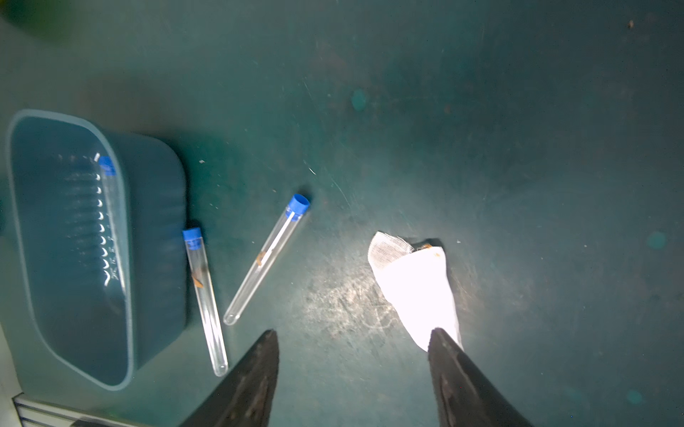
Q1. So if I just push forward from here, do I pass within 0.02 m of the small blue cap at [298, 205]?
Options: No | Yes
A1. No

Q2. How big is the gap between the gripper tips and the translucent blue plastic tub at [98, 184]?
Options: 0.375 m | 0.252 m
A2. 0.375 m

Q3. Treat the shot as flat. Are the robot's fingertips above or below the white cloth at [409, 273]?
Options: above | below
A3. below

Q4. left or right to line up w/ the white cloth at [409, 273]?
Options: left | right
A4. right

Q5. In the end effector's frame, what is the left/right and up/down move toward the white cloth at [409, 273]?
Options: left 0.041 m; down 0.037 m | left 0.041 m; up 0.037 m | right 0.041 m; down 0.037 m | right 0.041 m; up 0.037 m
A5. right 0.041 m; down 0.037 m

